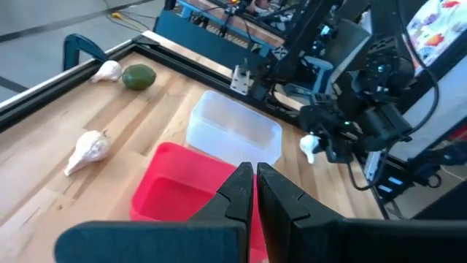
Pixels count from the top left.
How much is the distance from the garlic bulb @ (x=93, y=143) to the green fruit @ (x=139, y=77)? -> Roughly 216 mm in a straight line.
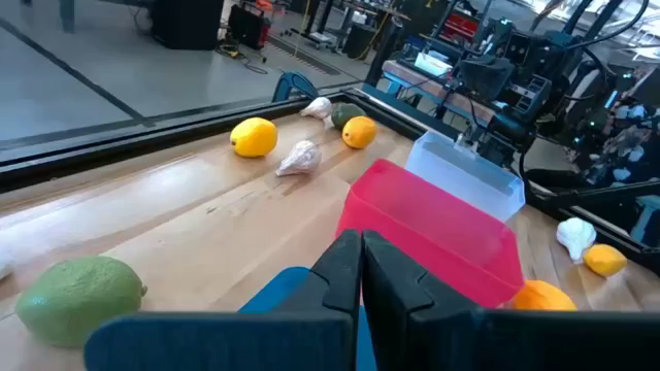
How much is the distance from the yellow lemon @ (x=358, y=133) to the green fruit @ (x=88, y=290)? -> Roughly 453 mm in a straight line.
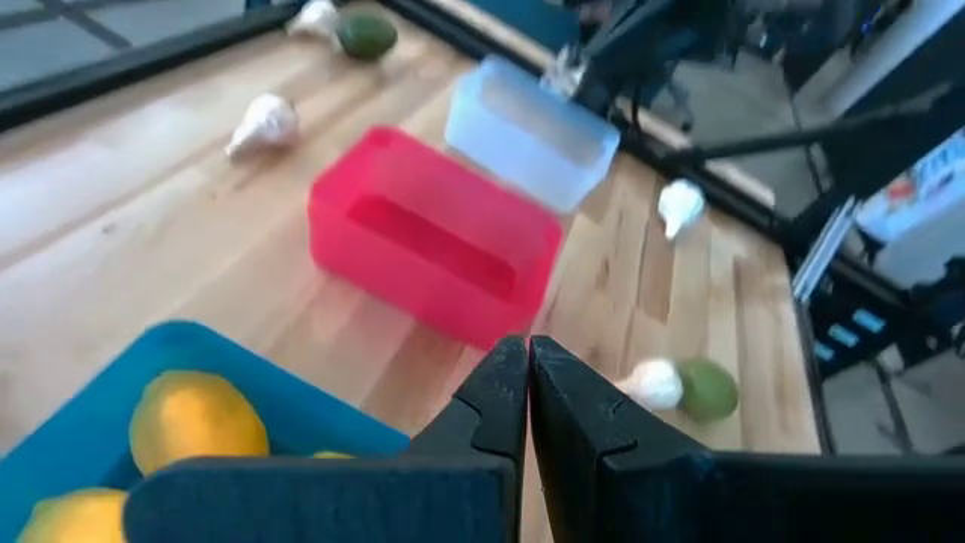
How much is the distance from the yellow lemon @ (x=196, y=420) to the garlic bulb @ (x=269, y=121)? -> Roughly 275 mm in a straight line.
